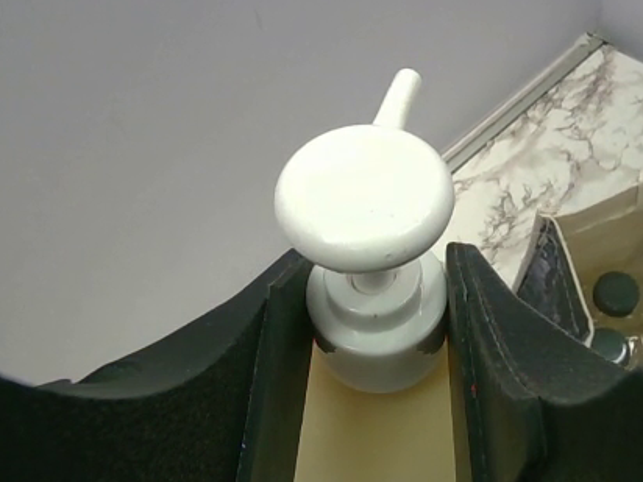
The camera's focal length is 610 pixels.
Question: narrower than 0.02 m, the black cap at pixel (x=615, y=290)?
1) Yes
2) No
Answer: 2)

